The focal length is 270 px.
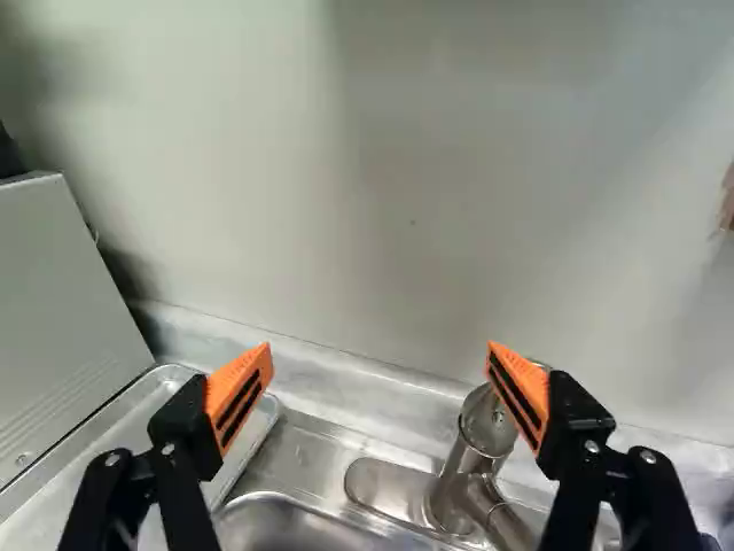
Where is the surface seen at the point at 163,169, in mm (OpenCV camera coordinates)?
(-262, -146, 333)

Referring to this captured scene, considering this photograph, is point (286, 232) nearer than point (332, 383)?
Yes

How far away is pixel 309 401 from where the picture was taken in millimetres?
431

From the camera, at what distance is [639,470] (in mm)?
96

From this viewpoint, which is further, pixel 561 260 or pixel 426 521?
pixel 426 521

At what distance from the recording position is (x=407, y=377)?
373 millimetres

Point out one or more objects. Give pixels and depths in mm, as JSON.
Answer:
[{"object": "tray", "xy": [118, 434], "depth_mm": 375}]

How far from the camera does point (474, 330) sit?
32.2 centimetres

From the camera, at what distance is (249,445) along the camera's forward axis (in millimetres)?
371

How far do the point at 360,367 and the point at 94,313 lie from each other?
353 mm

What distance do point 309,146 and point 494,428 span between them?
302mm

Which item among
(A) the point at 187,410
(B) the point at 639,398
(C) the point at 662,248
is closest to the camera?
(A) the point at 187,410

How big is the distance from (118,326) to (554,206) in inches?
21.66

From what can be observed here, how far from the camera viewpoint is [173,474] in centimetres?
9.6

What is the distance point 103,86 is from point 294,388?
0.445 metres

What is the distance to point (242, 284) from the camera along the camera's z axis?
0.391 meters

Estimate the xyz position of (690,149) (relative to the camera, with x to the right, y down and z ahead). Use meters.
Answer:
(0.229, -0.102, 0.192)

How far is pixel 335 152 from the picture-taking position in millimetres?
266
